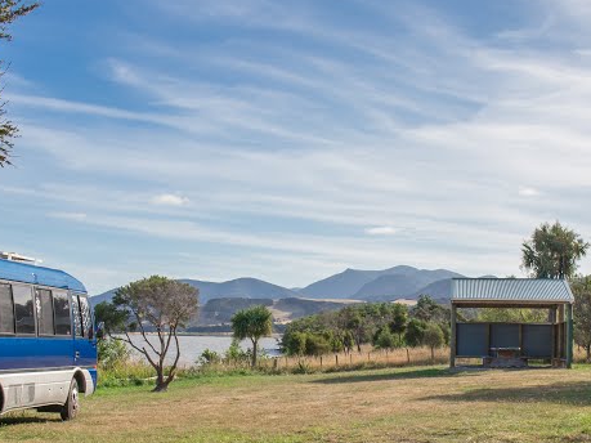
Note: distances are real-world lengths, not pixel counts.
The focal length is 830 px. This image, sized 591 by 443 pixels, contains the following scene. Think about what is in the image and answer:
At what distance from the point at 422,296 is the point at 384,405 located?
4873 centimetres

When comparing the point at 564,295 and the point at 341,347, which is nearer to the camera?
the point at 564,295

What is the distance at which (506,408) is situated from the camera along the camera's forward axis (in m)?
15.5

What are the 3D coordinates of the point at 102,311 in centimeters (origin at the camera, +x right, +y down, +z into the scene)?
(-694, 323, 2965)

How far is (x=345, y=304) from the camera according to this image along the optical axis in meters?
75.8

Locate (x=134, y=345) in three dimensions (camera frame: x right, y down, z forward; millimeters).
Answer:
(-5369, 4158, 27475)

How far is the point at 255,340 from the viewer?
39954 millimetres

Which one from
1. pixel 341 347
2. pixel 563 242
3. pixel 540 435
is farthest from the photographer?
pixel 563 242

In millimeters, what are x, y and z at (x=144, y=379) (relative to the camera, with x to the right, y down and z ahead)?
(-5992, 6287, 32693)

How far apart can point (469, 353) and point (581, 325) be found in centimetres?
1118

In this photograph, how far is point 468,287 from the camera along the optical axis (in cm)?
3430

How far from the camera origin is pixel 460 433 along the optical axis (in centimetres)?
1191

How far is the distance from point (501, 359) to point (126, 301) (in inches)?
605

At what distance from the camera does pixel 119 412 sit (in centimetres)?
1833

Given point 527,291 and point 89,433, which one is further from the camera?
point 527,291

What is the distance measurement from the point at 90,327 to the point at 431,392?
879 centimetres

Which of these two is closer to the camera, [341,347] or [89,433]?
[89,433]

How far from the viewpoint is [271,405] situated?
1918 centimetres

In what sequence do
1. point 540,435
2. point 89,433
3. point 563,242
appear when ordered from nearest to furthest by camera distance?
point 540,435
point 89,433
point 563,242

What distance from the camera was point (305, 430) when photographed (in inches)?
501

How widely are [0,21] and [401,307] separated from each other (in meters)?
46.4

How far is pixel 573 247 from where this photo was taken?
2140 inches

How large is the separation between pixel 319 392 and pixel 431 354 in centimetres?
1604
